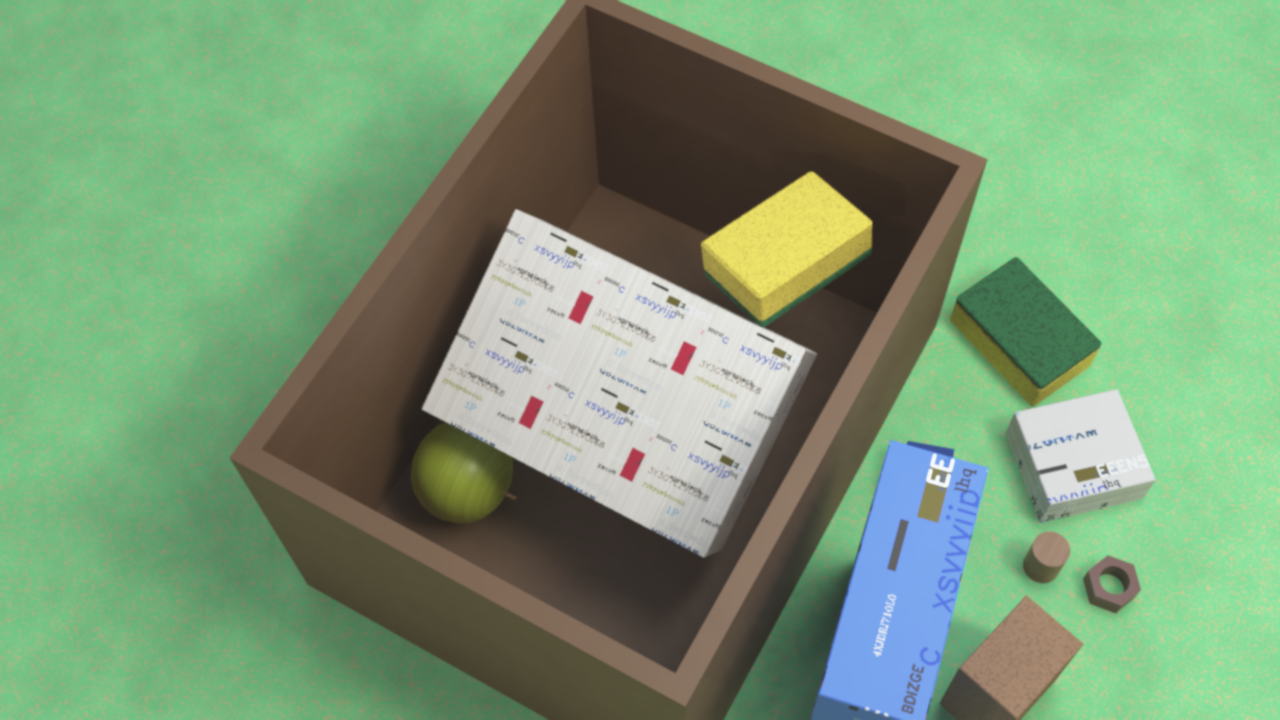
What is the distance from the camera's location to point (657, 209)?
1.239 meters

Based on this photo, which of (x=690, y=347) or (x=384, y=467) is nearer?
(x=690, y=347)

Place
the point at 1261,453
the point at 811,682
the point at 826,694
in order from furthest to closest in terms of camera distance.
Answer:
the point at 1261,453 > the point at 811,682 > the point at 826,694

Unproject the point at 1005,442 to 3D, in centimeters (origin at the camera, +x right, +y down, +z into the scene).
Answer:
(26.6, 6.0, 114.9)

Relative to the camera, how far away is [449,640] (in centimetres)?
101.6

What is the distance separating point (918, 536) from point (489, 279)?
0.332m

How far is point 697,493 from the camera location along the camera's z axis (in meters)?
1.003

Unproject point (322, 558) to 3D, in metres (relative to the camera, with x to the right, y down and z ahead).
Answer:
(-0.203, 0.127, 1.010)

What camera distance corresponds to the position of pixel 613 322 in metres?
1.020

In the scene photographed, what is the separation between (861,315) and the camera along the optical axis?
1.196 metres

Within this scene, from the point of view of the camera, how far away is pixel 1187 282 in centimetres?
120.7

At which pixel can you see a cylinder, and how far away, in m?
(1046, 557), 1.072 m

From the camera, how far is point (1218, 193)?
1244 mm

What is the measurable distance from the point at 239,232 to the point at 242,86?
0.143 meters

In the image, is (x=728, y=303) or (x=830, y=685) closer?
(x=830, y=685)

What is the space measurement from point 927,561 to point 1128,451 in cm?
28.4

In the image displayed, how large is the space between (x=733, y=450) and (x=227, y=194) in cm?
50.5

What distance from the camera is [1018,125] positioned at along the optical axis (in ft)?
4.190
